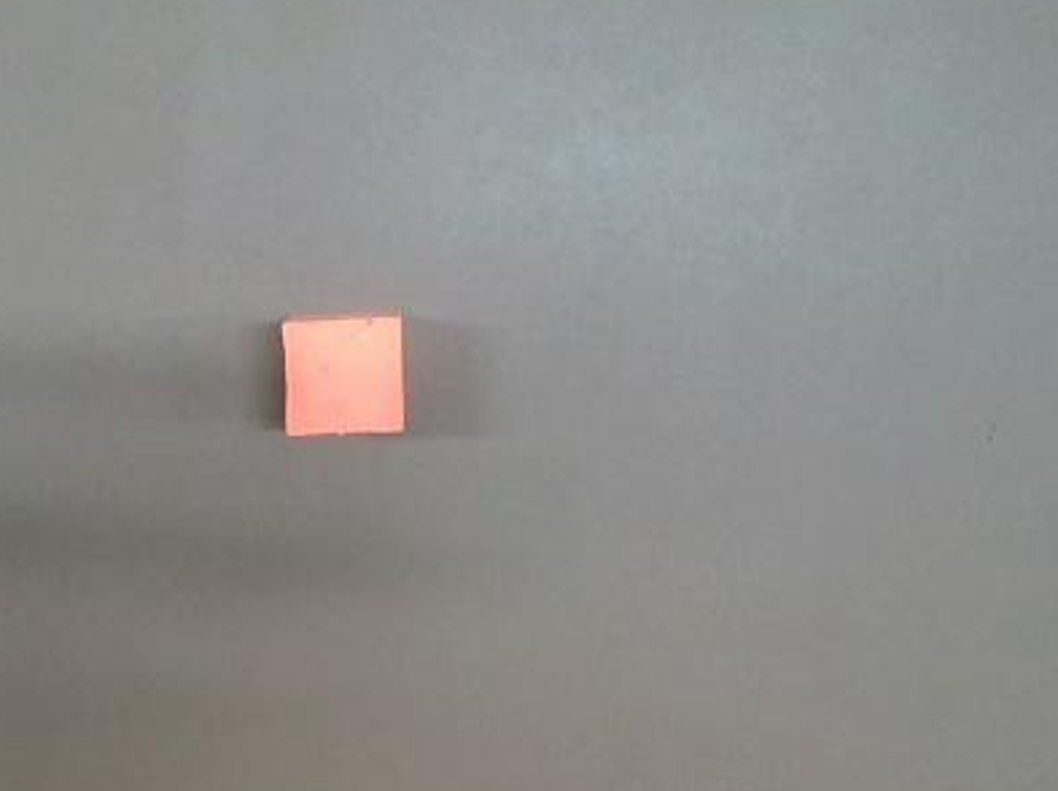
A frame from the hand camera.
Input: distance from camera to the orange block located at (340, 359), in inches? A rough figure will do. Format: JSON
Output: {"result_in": 21}
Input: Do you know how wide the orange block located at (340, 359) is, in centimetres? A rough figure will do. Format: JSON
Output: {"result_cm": 6}
